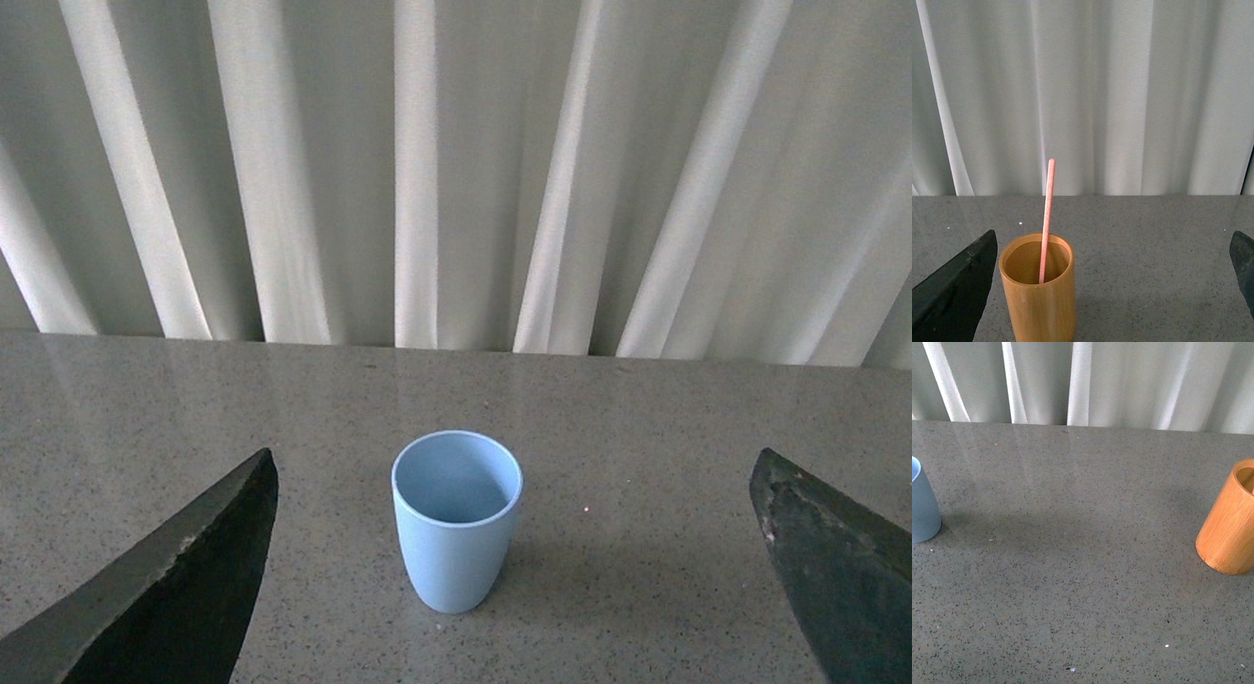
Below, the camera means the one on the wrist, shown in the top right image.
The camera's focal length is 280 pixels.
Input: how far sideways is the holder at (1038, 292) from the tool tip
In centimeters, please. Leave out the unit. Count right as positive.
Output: -5.4
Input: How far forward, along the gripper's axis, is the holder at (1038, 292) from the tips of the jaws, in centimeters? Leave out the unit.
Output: 10.4
